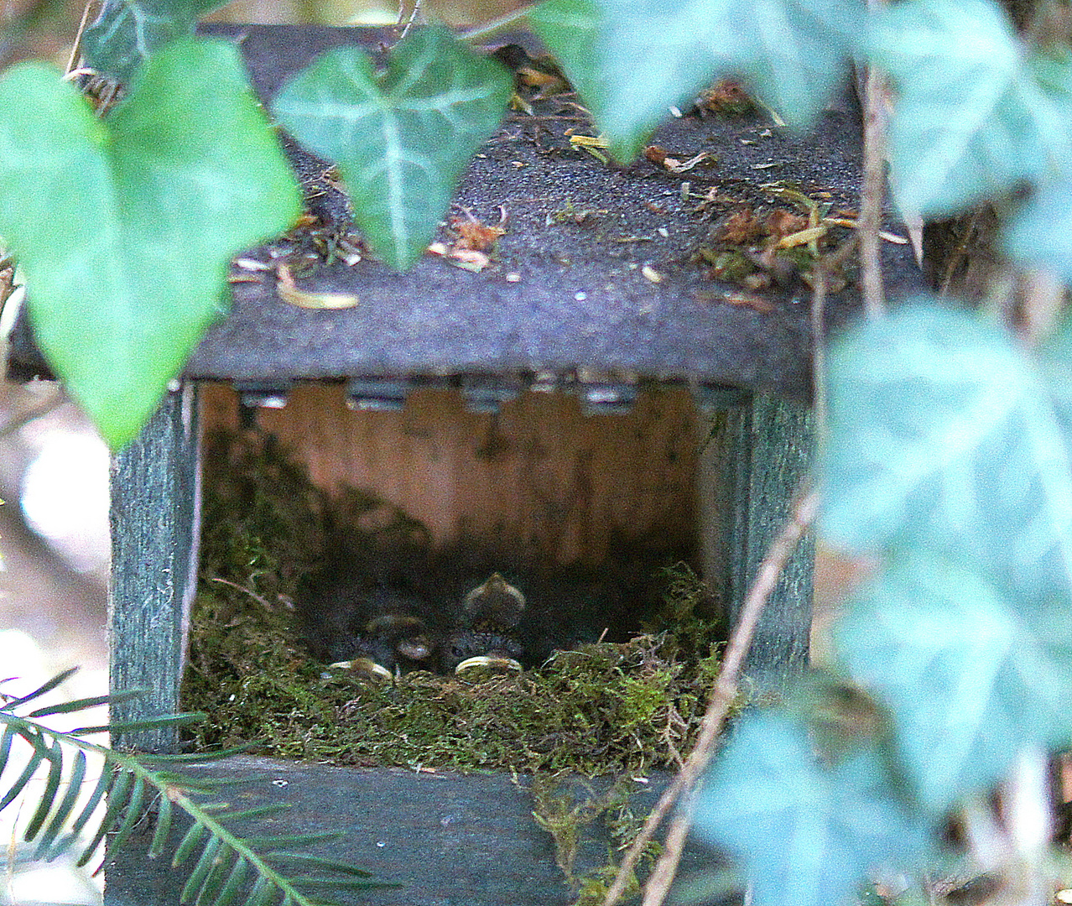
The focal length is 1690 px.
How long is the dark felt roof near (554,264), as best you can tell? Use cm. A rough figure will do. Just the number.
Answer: 17
